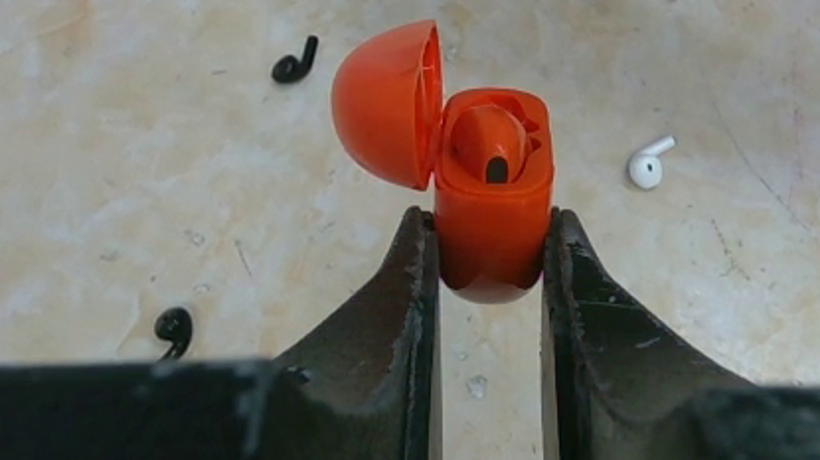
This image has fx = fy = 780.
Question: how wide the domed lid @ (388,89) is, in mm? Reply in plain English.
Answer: The real-world width of the domed lid @ (388,89) is close to 18 millimeters.

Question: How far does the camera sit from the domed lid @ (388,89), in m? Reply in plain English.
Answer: The domed lid @ (388,89) is at a depth of 0.122 meters.

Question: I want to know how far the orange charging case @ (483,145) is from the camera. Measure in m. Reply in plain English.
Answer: Relative to the camera, the orange charging case @ (483,145) sits at a depth of 0.125 meters.

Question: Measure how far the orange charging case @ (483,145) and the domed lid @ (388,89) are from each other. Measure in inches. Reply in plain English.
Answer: From the orange charging case @ (483,145) to the domed lid @ (388,89) it is 0.7 inches.

